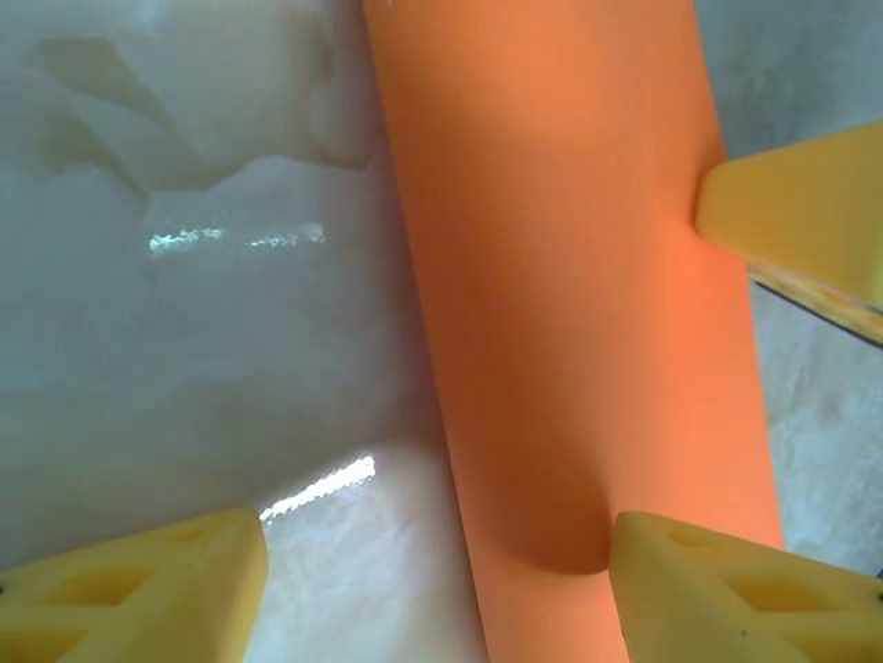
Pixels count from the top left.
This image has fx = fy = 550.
Horizontal alignment with the orange paper located at [553, 123] requires moving which way, left or right?
Answer: right
Report the depth value at the orange paper located at [553, 123]. (in centimeters)
Answer: 8.6
